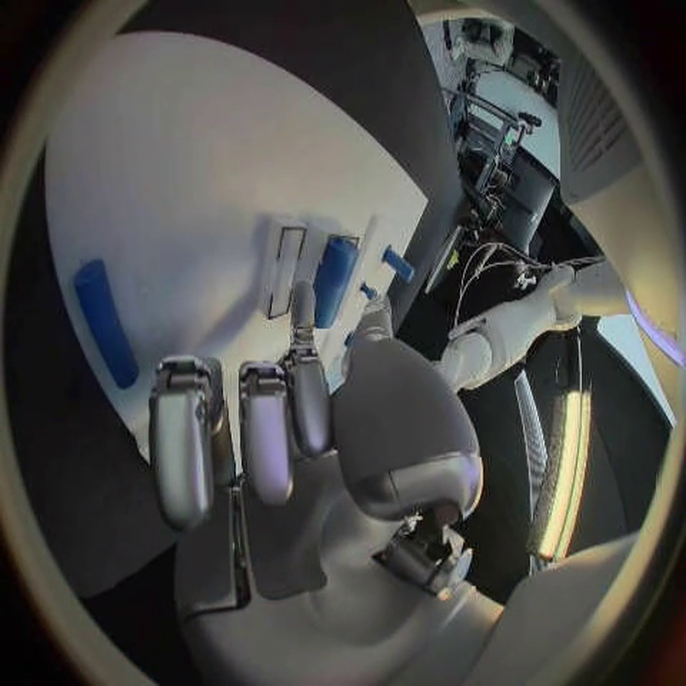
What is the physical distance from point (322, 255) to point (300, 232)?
24mm

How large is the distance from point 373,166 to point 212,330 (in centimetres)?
16.5

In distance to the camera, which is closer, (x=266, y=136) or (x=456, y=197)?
(x=266, y=136)

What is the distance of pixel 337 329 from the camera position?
261 millimetres

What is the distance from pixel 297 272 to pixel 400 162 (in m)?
0.151

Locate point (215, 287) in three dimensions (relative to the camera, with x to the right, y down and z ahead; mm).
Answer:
(-72, -25, 97)

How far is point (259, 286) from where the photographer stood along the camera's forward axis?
123 millimetres

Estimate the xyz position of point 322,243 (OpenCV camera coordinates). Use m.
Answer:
(-0.011, -0.054, 0.124)

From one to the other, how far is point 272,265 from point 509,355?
455 mm

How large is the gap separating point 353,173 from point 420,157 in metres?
0.132

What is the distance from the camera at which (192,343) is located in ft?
0.329

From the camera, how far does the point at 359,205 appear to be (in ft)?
0.507

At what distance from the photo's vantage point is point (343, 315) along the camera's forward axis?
0.249 metres

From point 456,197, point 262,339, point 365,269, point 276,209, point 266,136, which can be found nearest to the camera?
point 266,136

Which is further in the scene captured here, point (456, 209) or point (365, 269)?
point (456, 209)

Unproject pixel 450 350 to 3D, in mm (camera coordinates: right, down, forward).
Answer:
(222, 13, 340)

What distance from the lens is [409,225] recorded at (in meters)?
0.260

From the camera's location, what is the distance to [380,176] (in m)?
0.153

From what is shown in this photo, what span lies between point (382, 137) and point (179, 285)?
0.173m

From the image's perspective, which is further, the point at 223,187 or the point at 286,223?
the point at 286,223

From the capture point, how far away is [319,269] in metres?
0.136

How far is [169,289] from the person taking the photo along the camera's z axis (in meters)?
0.074

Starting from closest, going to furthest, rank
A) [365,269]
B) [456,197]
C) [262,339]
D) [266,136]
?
[266,136] → [262,339] → [365,269] → [456,197]
